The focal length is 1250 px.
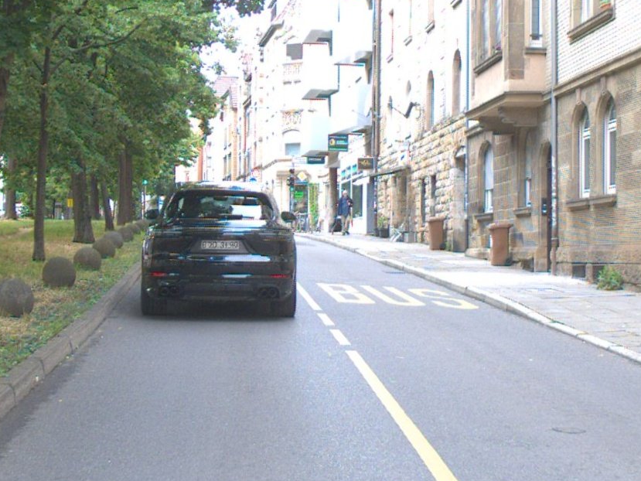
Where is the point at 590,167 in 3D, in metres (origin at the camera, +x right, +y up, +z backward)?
(5.17, 1.34, -23.95)

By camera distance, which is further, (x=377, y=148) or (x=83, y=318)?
(x=377, y=148)

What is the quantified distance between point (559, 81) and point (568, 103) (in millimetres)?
750

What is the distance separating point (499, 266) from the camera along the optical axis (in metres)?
27.8

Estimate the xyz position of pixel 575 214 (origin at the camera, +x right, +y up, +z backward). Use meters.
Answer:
(4.91, 0.48, -24.10)

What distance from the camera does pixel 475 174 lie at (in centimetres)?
3289

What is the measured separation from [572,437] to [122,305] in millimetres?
9768

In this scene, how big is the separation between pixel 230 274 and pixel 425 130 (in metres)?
26.8

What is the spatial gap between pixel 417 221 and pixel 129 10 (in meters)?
19.7

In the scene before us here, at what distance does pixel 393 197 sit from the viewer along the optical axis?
1868 inches

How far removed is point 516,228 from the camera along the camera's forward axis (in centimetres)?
2857

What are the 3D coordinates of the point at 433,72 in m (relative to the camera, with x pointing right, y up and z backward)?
(3.66, 5.20, -40.32)

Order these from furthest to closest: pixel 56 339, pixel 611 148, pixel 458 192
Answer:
pixel 458 192
pixel 611 148
pixel 56 339

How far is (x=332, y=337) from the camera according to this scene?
13.9 m

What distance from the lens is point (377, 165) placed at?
5046 cm

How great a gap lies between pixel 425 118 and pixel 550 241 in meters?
15.2

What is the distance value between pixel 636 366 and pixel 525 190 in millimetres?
15901

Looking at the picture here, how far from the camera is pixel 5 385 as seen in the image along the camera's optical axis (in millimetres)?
9027

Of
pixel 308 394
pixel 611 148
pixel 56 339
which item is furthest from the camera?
pixel 611 148

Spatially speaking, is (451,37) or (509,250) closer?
(509,250)

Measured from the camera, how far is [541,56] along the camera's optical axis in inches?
1020

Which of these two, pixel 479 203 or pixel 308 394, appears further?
pixel 479 203

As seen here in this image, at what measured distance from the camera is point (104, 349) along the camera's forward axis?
41.0ft
